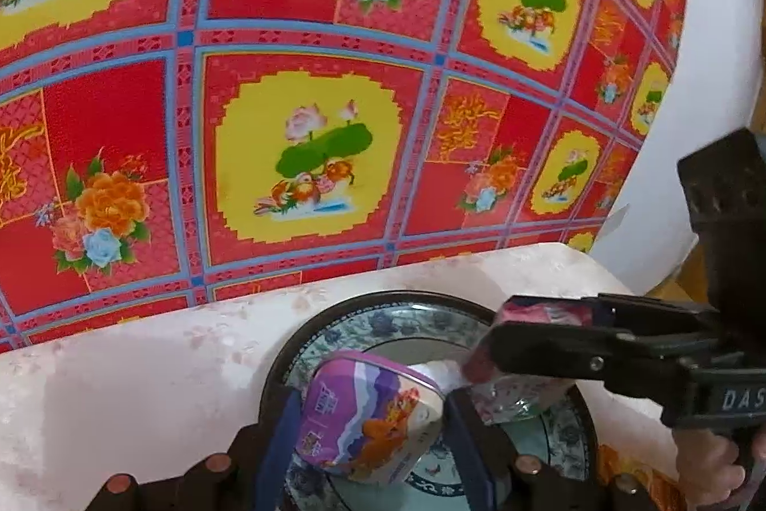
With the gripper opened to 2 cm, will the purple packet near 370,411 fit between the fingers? no
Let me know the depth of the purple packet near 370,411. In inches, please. ~4.2 in
